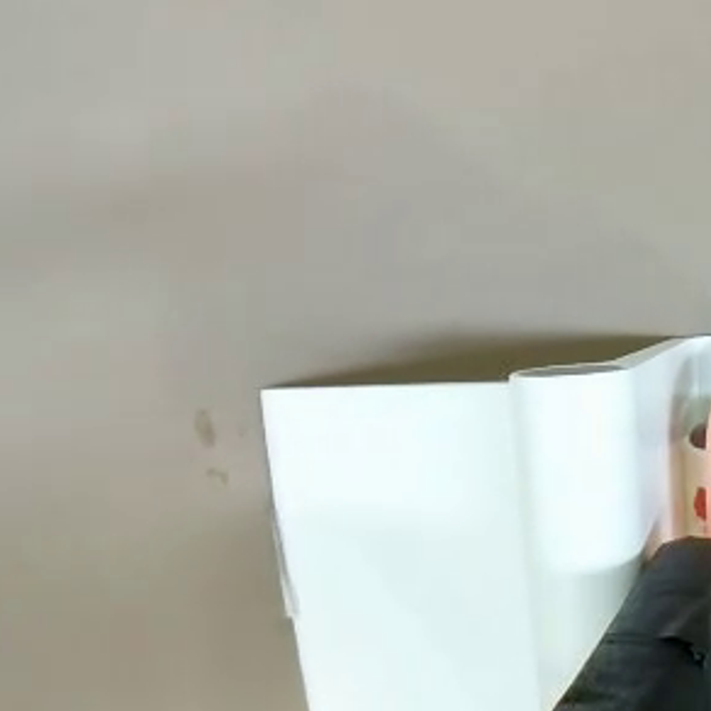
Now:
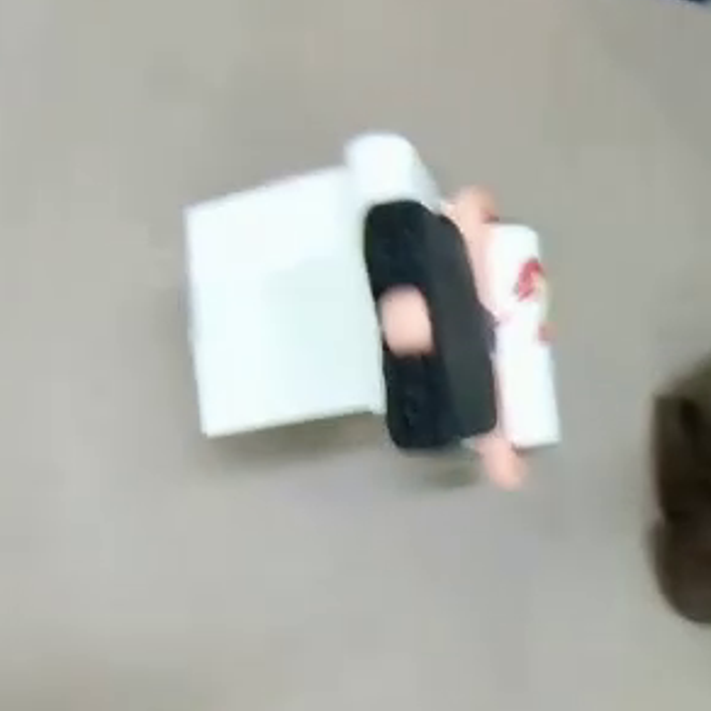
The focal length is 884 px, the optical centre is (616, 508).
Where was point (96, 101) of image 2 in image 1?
[97, 197]
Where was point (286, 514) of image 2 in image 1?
out of view
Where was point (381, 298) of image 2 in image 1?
out of view
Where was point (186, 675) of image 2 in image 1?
out of view
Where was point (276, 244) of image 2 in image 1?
[401, 493]
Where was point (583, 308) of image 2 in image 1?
out of view
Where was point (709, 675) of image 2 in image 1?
out of view
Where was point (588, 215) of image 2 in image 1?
out of view
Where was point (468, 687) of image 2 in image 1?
out of view
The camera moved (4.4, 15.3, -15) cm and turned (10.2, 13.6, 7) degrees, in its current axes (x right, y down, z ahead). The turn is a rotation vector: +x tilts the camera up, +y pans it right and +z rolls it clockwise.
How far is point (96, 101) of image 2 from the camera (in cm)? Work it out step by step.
Same point in image 1: (97, 197)
Lens distortion: too large to triangulate
Depth ≈ 32.0 cm
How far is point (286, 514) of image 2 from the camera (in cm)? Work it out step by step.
Same point in image 1: out of view, so can't triangulate
Depth ≈ 38.3 cm
